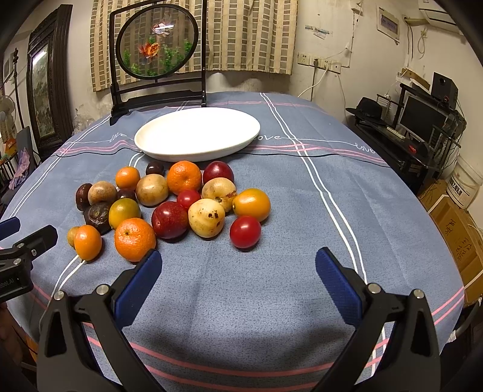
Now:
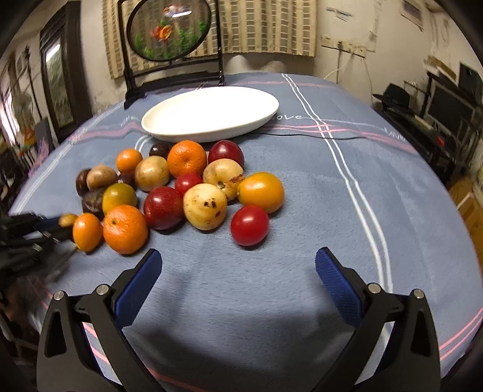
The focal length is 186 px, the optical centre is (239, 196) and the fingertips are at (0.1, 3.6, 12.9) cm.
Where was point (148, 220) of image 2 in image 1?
[158, 231]
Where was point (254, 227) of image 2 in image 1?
[250, 232]
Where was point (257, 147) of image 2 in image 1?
[242, 166]
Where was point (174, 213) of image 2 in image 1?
[181, 224]
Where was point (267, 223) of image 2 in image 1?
[259, 230]
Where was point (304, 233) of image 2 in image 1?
[288, 237]
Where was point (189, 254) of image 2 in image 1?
[196, 258]
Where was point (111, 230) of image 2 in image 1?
[124, 240]
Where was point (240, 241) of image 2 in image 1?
[238, 244]
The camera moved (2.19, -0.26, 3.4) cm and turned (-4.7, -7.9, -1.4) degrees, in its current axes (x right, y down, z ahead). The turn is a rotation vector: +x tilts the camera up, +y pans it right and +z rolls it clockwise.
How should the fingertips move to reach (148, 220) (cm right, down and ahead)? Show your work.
Match in image 1: (158, 231)
Lens distortion: small
Corrected for the turn = (158, 231) rotated by (4.7, 7.9, 1.4) degrees = (187, 213)
Parallax in x = 187 - 148 = 39 px
Pixels from centre = 187 - 239 = -52 px
Depth = (focal length * move right - pixels from centre * move ahead) / parallax = (186 * 2.19 - (-52) * 3.4) / 39 = (407.34 - (-176.8)) / 39 = 584.14 / 39 = 15.0 cm
Right of the camera ≈ -8.0 cm
Down from the camera ≈ 2.1 cm
Offset = (right, down, depth) - fingertips = (-8.0, 2.1, 15.0) - (0.1, 3.6, 12.9) = (-8.1, -1.5, 2.1) cm
Between the fingers? no
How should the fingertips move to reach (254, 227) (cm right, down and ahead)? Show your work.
Match in image 1: (250, 232)
Lens distortion: small
Corrected for the turn = (250, 232) rotated by (4.7, 7.9, 1.4) degrees = (275, 217)
Parallax in x = 275 - 254 = 21 px
Pixels from centre = 275 - 239 = 36 px
Depth = (focal length * move right - pixels from centre * move ahead) / parallax = (186 * 2.19 - 36 * 3.4) / 21 = (407.34 - 122.4) / 21 = 284.94 / 21 = 13.6 cm
Right of the camera = (x - centre x) * depth / focal length = (254 - 239) * 13.6 / 186 = 1.1 cm
Down from the camera = (y - centre y) * depth / focal length = (227 - 196) * 13.6 / 186 = 2.3 cm
Offset = (right, down, depth) - fingertips = (1.1, 2.3, 13.6) - (0.1, 3.6, 12.9) = (1.0, -1.3, 0.7) cm
Between the fingers? maybe
